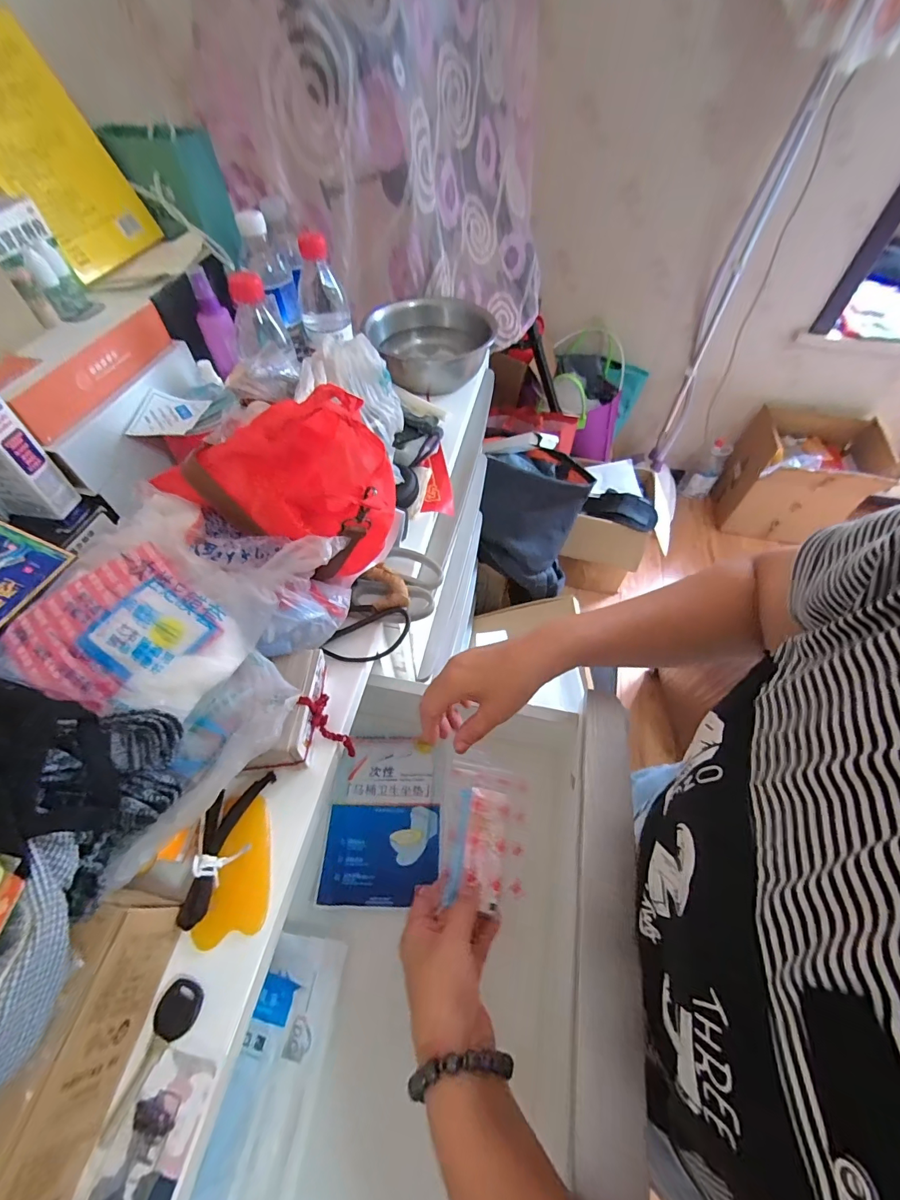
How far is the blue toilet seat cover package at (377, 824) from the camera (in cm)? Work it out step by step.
Edge pixels: (377, 739), (377, 908)
Physical span ≈ 19.0 cm
Apparent span = 908 − 739 = 169 px
Focal length ≈ 440 px
Depth = focal length × physical span / apparent span = 440 × 19.0 / 169 = 49.5 cm
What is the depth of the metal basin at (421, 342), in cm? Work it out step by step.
Edge pixels: (363, 331), (495, 331)
Physical span ≈ 21.2 cm
Apparent span = 495 − 363 = 132 px
Depth = focal length × physical span / apparent span = 440 × 21.2 / 132 = 70.7 cm
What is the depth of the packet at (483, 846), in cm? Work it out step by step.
Edge pixels: (488, 766), (483, 912)
Physical span ≈ 13.9 cm
Apparent span = √((488 − 483)² + (912 − 766)²) = 146 px
Depth = focal length × physical span / apparent span = 440 × 13.9 / 146 = 41.9 cm
